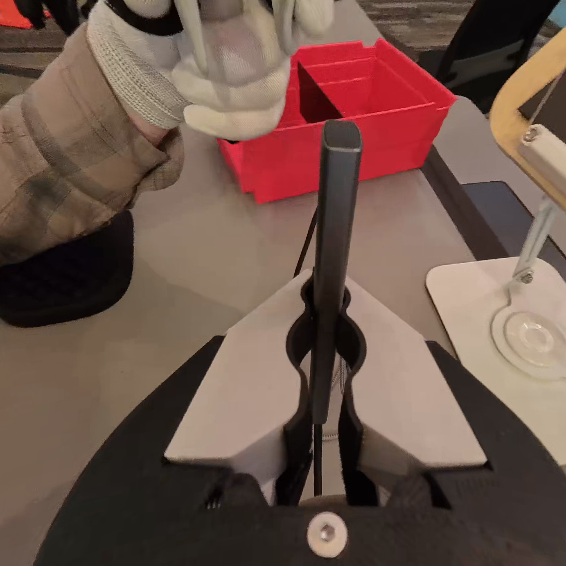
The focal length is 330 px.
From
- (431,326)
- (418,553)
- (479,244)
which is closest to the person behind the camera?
(418,553)

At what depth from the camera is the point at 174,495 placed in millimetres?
58

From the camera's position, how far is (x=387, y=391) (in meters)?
0.07

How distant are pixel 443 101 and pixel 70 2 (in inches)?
82.56

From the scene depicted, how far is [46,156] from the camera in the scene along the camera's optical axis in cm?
29.2

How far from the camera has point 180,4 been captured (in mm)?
133

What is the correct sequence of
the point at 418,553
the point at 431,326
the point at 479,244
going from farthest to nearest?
the point at 479,244, the point at 431,326, the point at 418,553

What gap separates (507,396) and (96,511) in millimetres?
333

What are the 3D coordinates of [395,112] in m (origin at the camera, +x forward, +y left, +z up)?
(0.405, -0.140, 0.204)

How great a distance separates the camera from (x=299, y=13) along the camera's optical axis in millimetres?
149

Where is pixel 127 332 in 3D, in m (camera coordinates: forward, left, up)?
(0.352, 0.152, -0.053)

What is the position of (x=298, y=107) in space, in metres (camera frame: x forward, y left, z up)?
(0.583, -0.032, 0.290)

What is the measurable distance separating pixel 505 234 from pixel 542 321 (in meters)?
0.14

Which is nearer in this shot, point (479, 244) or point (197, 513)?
point (197, 513)

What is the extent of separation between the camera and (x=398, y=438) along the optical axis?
62 mm

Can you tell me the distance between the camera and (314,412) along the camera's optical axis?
13.4cm

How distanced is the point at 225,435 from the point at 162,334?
30.1 cm

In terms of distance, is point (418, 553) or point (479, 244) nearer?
point (418, 553)

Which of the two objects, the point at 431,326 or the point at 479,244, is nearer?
the point at 431,326

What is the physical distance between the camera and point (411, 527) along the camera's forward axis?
4.5 cm

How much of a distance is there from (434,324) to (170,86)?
30.5 centimetres

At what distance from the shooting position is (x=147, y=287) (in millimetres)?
387
